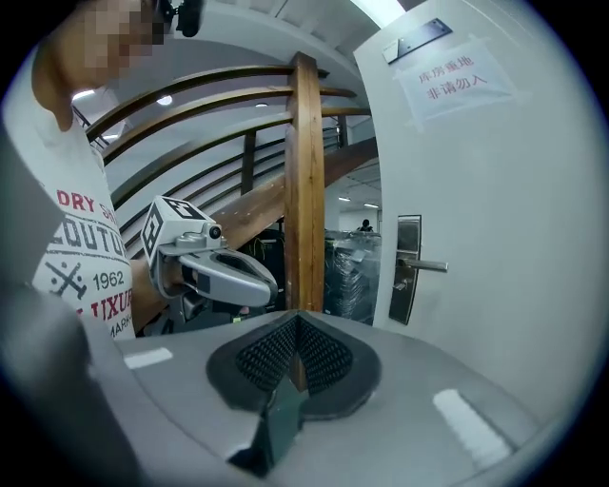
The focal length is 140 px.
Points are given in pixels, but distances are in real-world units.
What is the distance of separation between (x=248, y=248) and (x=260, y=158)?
156.6 cm

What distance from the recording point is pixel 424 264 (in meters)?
0.290

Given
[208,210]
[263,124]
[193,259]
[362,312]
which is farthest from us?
[208,210]

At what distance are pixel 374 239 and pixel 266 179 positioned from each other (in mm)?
1723

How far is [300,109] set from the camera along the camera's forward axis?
60.3 centimetres

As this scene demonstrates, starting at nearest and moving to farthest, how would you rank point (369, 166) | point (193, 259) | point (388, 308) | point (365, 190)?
point (193, 259), point (388, 308), point (369, 166), point (365, 190)

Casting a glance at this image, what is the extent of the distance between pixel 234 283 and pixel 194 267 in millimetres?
46

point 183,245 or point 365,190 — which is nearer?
point 183,245

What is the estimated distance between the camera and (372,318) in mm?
1249

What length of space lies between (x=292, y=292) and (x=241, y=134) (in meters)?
0.803

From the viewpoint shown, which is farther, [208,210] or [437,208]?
[208,210]

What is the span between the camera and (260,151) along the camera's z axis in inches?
76.10

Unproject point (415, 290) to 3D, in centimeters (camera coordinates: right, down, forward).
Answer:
(33.1, 14.8, 35.4)

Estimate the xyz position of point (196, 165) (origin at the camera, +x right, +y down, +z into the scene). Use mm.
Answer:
(-1428, -1011, 1515)

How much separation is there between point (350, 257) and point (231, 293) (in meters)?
1.062

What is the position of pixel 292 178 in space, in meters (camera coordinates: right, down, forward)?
(-0.057, -0.310, 0.676)

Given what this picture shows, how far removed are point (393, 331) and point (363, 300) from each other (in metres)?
0.800

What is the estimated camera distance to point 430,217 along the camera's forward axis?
1.040ft

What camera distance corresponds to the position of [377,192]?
300.2 centimetres

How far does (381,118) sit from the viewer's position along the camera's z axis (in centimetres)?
39.2

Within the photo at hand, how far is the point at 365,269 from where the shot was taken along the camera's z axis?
1125 millimetres

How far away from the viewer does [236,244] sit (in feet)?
2.095

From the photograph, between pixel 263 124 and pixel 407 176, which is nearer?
pixel 407 176
